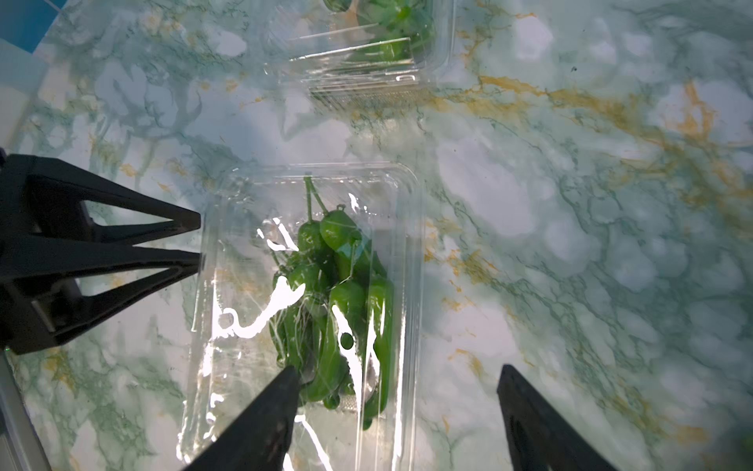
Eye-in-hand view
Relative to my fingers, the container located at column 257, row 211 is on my left.
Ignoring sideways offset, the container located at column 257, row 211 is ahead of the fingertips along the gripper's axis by 15 cm.
